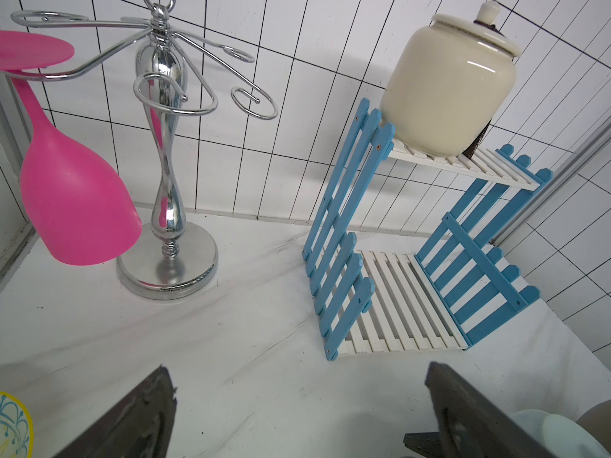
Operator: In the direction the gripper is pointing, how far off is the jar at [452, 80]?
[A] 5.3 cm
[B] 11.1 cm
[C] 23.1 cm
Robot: [C] 23.1 cm
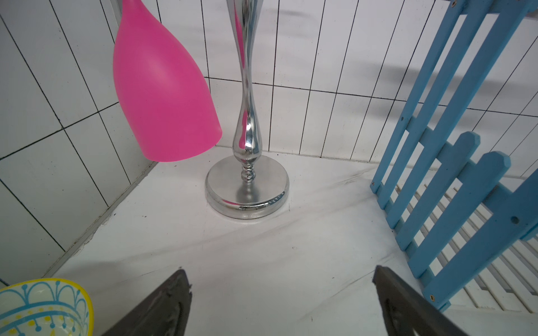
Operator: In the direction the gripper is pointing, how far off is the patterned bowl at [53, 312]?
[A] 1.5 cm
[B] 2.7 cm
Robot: [B] 2.7 cm
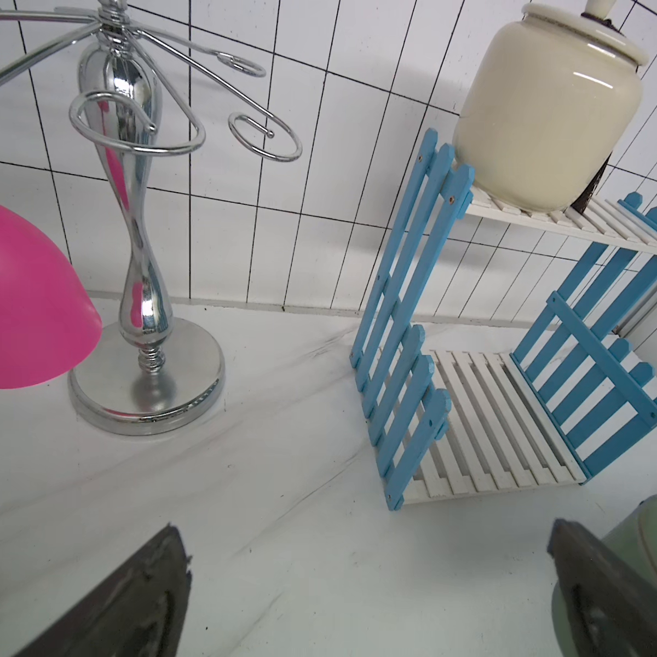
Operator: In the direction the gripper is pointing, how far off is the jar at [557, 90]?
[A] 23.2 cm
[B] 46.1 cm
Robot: [A] 23.2 cm
